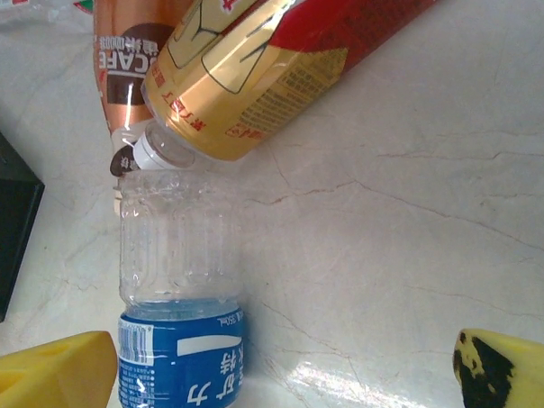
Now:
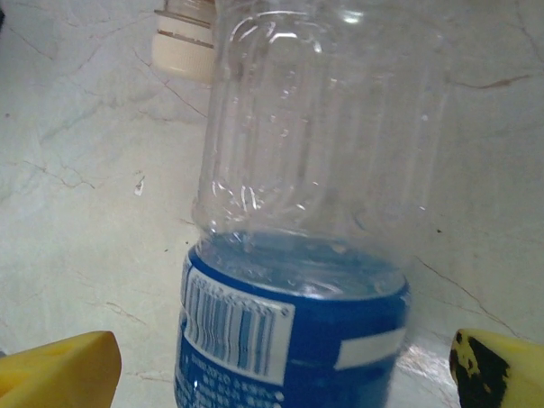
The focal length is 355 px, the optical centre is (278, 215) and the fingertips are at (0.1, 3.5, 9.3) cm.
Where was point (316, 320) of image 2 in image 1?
[164, 331]
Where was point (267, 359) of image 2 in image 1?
[145, 354]
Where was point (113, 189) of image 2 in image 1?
[107, 288]
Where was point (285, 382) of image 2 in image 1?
[154, 364]
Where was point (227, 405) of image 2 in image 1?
[132, 382]
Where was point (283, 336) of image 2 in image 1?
[149, 340]
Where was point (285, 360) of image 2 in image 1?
[152, 353]
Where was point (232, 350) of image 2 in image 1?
[132, 353]
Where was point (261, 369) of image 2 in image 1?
[144, 359]
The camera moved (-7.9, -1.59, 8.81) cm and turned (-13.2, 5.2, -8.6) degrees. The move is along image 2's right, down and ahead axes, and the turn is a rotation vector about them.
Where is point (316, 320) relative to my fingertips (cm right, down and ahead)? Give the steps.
Match in image 1: (164, 331)
Lens distortion: small
Without the rotation = (164, 331) rotated by (13.2, -5.2, 8.6) degrees = (123, 228)
Parallax in x = 123 - 316 = -193 px
Pixels from centre = 123 - 278 = -155 px
Depth = (focal length × move right - pixels from centre × move ahead) / parallax = (355 × (-7.9) - (-155) × 8.81) / (-193) = (-2804.5 - (-1365.55)) / (-193) = -1438.95 / (-193) = 7.5 cm
Right of the camera = (x - centre x) × depth / focal length = (316 - 278) × 7.5 / 355 = 0.8 cm
Down from the camera = (y - centre y) × depth / focal length = (320 - 215) × 7.5 / 355 = 2.2 cm
From the fingertips = (right, down, depth) - fingertips = (0.8, 2.2, 7.5) - (0.1, 3.5, 9.3) = (0.7, -1.3, -1.8) cm
Would closing now pinch that exact spot? no
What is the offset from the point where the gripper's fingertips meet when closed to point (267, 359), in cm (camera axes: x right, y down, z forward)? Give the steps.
Match in image 1: (145, 354)
Lens distortion: small
Without the rotation = (145, 354) rotated by (13.2, -5.2, 8.6) degrees = (102, 247)
Parallax in x = 102 - 267 = -165 px
Pixels from centre = 102 - 278 = -176 px
Depth = (focal length × move right - pixels from centre × move ahead) / parallax = (355 × (-7.9) - (-176) × 8.81) / (-165) = (-2804.5 - (-1550.56)) / (-165) = -1253.94 / (-165) = 7.6 cm
Right of the camera = (x - centre x) × depth / focal length = (267 - 278) × 7.6 / 355 = -0.2 cm
Down from the camera = (y - centre y) × depth / focal length = (359 - 215) × 7.6 / 355 = 3.1 cm
From the fingertips = (right, down, depth) - fingertips = (-0.2, 3.1, 7.6) - (0.1, 3.5, 9.3) = (-0.3, -0.4, -1.7) cm
Would closing now pinch that exact spot? maybe
